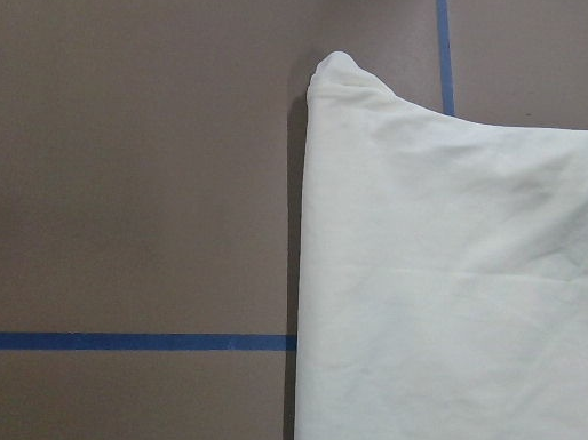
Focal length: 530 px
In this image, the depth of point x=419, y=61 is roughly 0.421 meters.
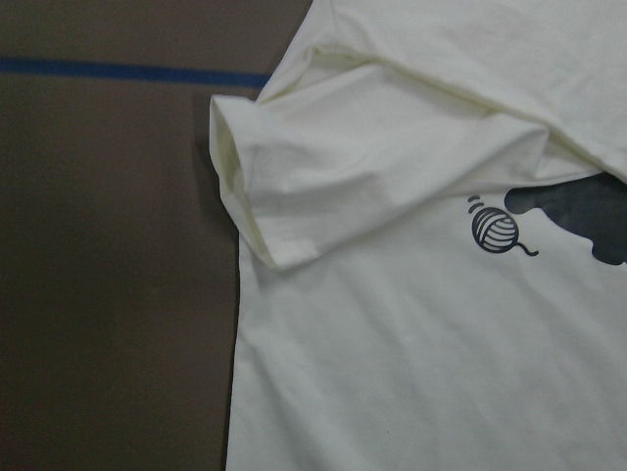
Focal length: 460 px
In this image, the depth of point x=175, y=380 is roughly 0.254 meters.
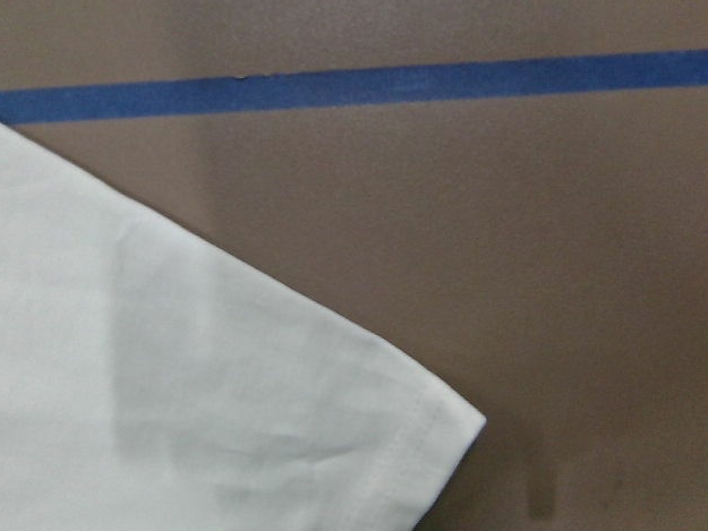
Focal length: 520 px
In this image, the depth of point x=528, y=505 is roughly 0.159 meters.
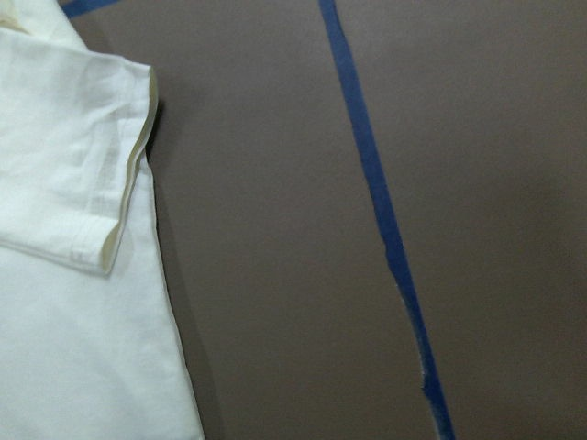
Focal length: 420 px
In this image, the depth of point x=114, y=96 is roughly 0.236 meters.
